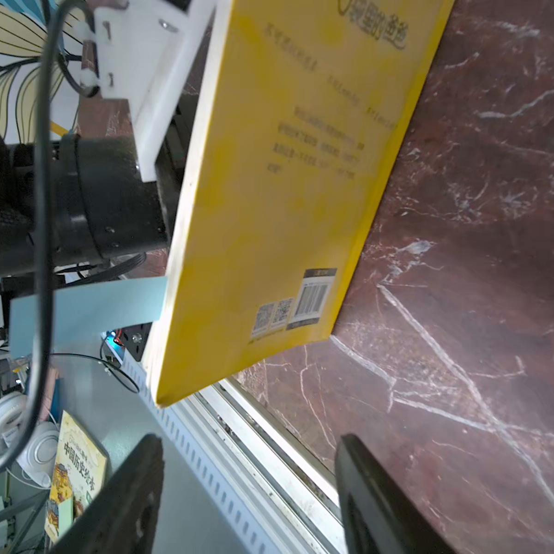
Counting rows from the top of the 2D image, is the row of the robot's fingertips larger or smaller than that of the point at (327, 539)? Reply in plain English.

The row number is smaller for the robot's fingertips.

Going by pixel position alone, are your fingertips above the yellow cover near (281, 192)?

No.

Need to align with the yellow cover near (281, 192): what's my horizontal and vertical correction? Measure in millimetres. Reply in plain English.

14 mm right and 56 mm up should do it.

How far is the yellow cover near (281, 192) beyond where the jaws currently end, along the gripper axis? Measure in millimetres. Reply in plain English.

Approximately 75 mm.

